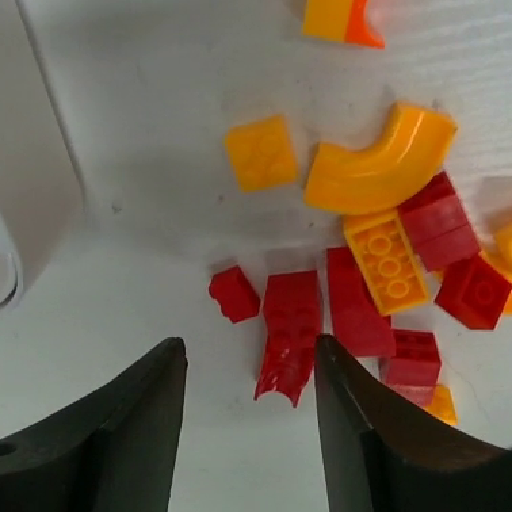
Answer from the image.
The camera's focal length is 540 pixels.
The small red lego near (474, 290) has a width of 2 cm.
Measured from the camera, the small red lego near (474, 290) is 15 cm away.
